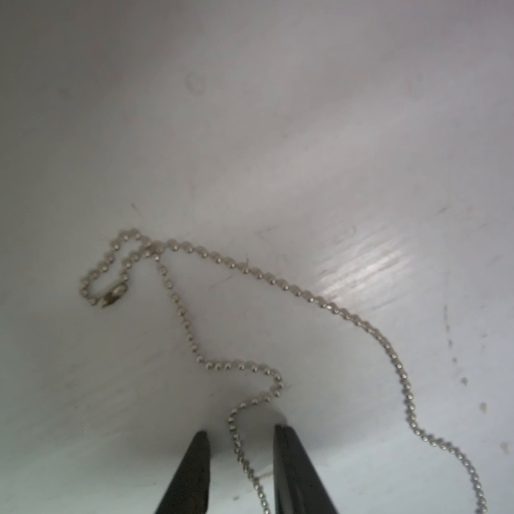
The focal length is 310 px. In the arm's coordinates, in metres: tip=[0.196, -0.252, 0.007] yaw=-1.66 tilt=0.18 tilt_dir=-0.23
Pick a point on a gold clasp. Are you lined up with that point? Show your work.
Gold clasp: pixel (119, 289)
Going straight down, the gripper lands at: (246, 440)
Gap right in the picture: about -0.033 m
Gap up in the picture: about 0.048 m
Picture right, in the arm's axes = (cos(yaw), sin(yaw)) = (cos(-1.66), sin(-1.66)) = (-0.089, -0.996)
Picture up, in the arm's axes = (-sin(yaw), cos(yaw)) = (0.996, -0.089)
Move = gap right * picture right + gap up * picture up = -0.033 * (-0.089, -0.996) + 0.048 * (0.996, -0.089) = (0.051, 0.029) m
Target = tip + move = (0.196, -0.252) + (0.051, 0.029) = (0.247, -0.223) m
Distance to move = sqrt(0.051^2 + 0.029^2) = 0.059 m
Lined up (within 0.02 m)? 0.059 >= 0.02, so no
